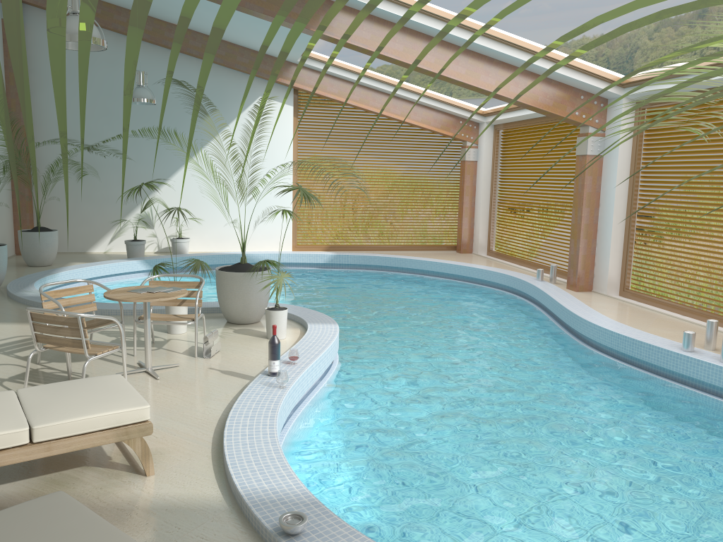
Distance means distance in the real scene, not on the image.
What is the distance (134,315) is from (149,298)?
2.87 ft

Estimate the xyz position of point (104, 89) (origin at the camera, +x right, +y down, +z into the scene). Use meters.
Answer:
(-5.34, -3.77, 12.99)

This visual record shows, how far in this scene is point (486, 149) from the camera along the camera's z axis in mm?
14376

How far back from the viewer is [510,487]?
13.7 ft

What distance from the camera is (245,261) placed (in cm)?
747

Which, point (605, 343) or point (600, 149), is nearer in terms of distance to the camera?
point (605, 343)

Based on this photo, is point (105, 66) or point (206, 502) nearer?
point (206, 502)

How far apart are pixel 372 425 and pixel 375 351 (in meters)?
2.23

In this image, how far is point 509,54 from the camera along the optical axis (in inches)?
351

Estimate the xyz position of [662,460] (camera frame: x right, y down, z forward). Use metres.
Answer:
(2.24, 1.41, 4.65)

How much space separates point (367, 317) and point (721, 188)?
5027 millimetres

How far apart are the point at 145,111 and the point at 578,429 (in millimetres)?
11281

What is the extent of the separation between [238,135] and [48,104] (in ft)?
12.6

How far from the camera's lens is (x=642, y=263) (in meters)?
9.75

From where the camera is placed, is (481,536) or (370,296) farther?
(370,296)

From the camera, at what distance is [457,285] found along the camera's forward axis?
12043 mm

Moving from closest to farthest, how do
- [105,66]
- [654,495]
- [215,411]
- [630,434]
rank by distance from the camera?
[654,495] → [215,411] → [630,434] → [105,66]

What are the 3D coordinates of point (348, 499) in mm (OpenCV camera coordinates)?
(-83, 1452, 3981)

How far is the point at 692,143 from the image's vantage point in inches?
344

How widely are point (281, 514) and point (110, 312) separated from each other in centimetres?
534

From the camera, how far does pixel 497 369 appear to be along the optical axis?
6781 millimetres

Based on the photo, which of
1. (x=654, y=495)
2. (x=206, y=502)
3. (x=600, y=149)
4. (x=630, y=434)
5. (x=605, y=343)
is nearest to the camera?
(x=206, y=502)

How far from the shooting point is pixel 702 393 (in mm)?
6145
